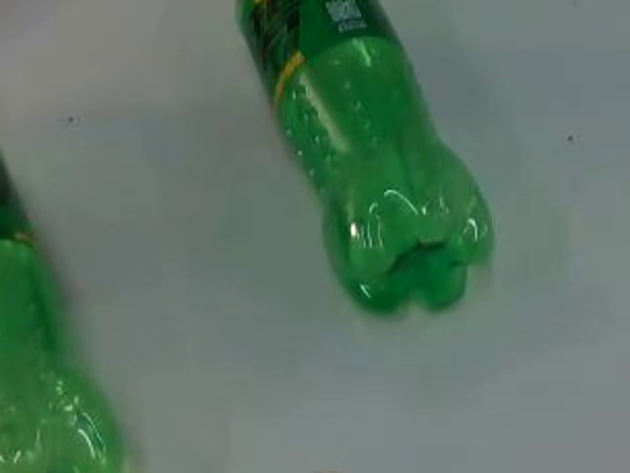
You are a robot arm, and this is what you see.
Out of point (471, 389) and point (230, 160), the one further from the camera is point (230, 160).
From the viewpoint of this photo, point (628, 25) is 21.9 inches away.
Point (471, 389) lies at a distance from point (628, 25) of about 8.1 inches.
